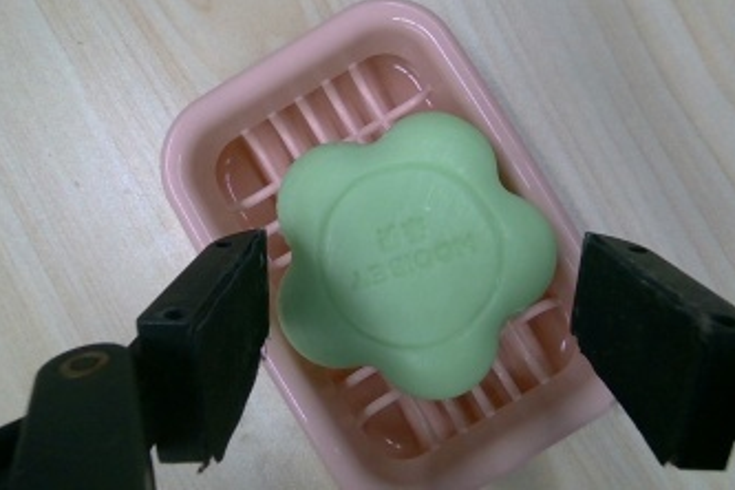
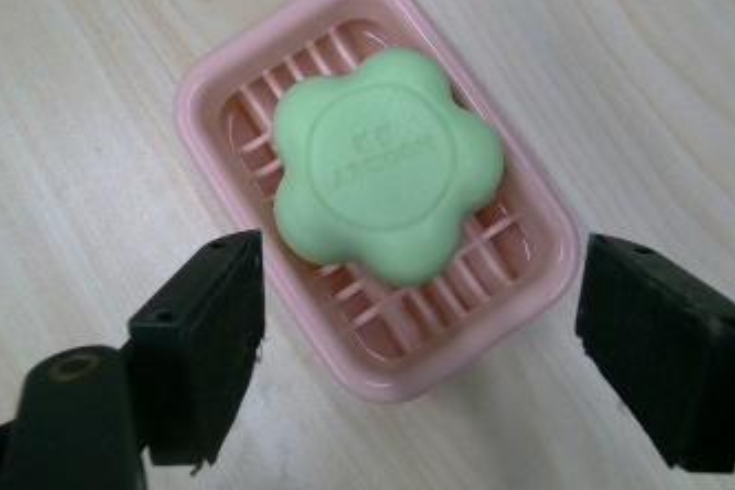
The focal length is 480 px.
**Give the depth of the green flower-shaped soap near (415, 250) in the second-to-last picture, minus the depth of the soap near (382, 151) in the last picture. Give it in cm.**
-2.3 cm

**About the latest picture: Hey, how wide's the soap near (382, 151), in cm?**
approximately 5.8 cm

